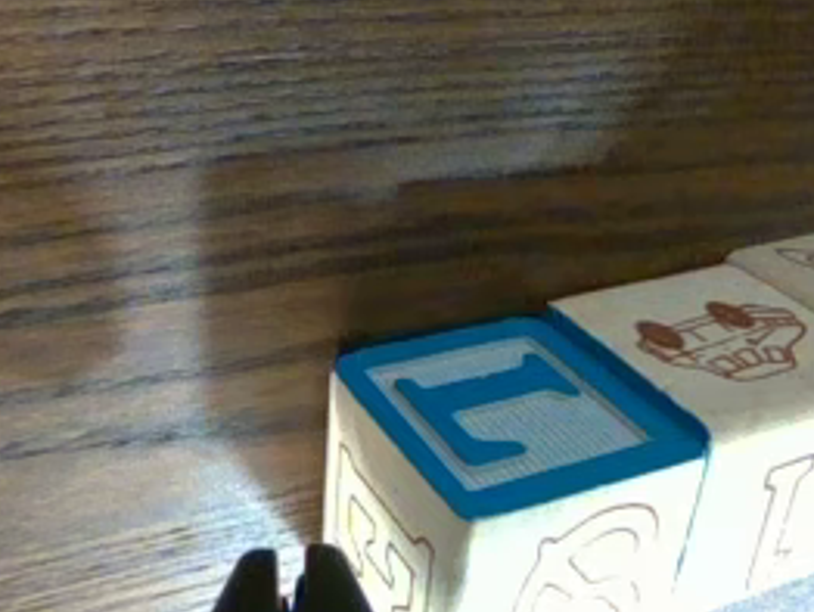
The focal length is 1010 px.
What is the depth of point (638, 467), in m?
0.100
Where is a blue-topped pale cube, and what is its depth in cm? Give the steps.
Location: (517, 461)
Edge pixels: (328, 513), (685, 529)
Apparent size = √((685 - 328)² + (529 - 513)²) = 357 px
Physical size ≈ 3.9 cm
Depth = focal length × physical size / apparent size = 1010 × 3.9 / 357 = 11.0 cm
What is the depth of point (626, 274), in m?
0.133
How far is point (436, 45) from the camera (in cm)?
10.7
